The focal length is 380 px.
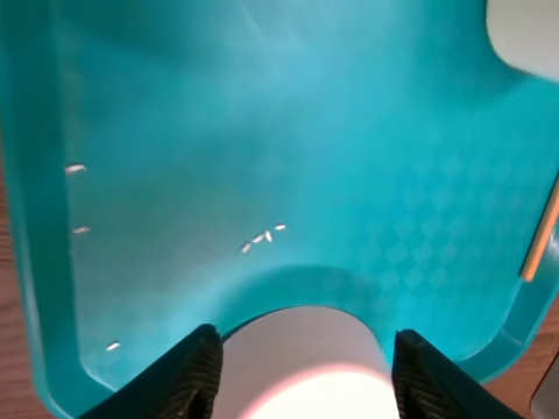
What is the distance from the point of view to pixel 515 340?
258 mm

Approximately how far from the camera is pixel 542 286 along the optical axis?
239 millimetres

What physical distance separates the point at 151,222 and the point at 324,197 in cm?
8.1

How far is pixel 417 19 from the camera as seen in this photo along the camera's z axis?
6.25 inches

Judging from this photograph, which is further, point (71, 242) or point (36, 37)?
point (71, 242)

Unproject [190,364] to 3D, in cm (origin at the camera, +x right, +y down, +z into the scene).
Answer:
(-1.7, 3.0, 7.3)

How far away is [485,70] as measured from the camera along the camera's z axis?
0.575ft

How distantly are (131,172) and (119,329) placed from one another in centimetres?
8.3

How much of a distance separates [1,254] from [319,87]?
0.15m

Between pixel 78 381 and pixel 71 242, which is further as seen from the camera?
pixel 78 381

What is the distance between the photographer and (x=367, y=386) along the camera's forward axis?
0.577 ft

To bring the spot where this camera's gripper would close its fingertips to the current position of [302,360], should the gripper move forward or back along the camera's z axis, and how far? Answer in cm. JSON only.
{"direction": "forward", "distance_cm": 8.1}

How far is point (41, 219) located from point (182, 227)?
5.4cm

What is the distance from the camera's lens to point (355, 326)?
21.6cm

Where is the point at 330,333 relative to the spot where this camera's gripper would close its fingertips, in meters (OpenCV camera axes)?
(0.020, 0.031, 0.101)

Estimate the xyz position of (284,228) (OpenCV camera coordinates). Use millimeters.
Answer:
(3, 10, 189)

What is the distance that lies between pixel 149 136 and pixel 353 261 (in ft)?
0.39

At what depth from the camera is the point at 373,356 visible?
19.8 cm

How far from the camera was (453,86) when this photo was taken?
0.575 feet

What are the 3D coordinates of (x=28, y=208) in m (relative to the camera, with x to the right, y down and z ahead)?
(-0.096, 0.000, 0.152)

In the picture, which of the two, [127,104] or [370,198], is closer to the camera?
[127,104]

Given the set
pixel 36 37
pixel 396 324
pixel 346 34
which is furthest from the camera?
pixel 396 324

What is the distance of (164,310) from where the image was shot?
0.637ft

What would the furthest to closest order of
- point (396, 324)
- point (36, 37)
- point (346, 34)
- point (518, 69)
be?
point (396, 324)
point (518, 69)
point (346, 34)
point (36, 37)

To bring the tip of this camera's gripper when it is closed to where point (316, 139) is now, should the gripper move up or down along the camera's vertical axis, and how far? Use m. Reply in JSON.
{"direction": "up", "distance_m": 0.066}

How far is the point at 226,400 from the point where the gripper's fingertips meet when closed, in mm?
99

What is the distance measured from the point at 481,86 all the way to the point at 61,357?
0.789 ft
